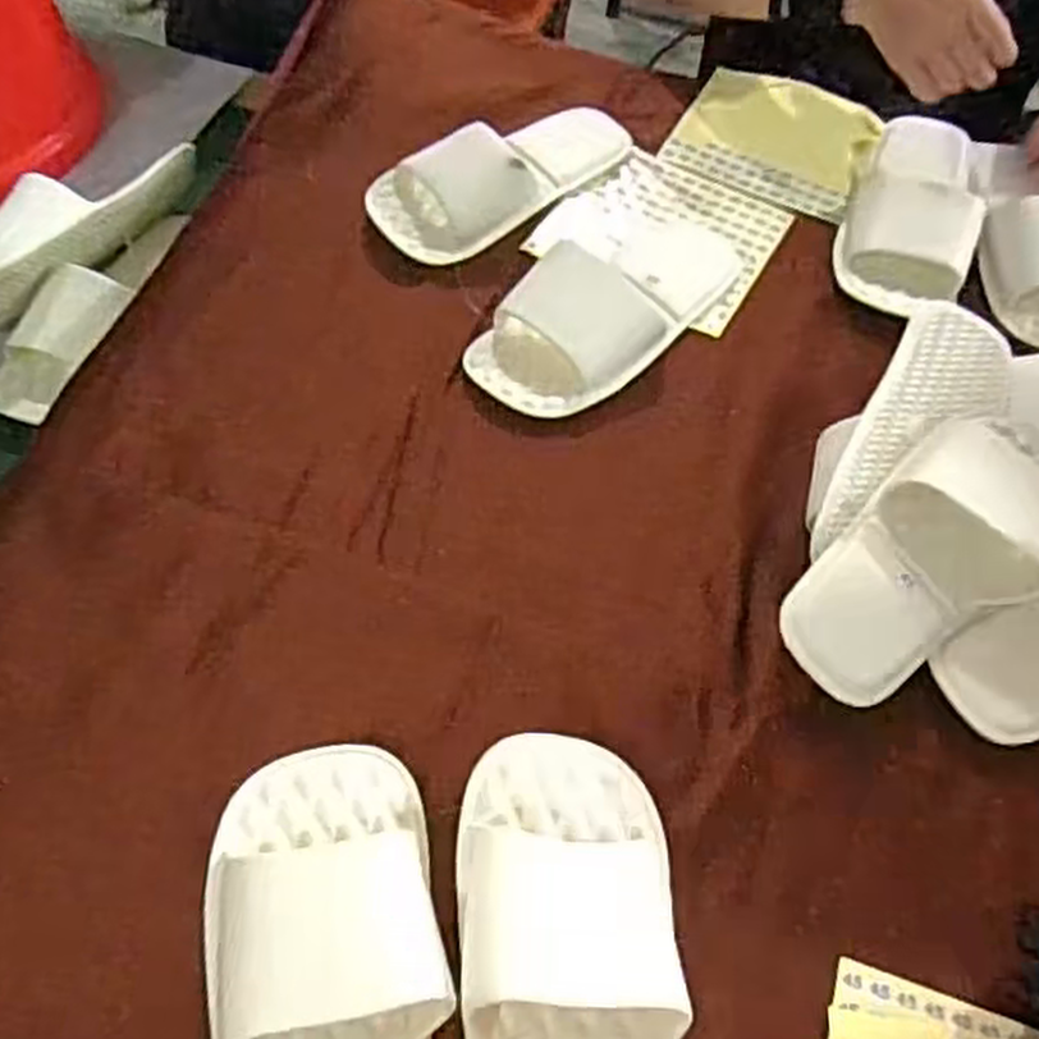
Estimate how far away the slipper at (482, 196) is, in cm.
81.1
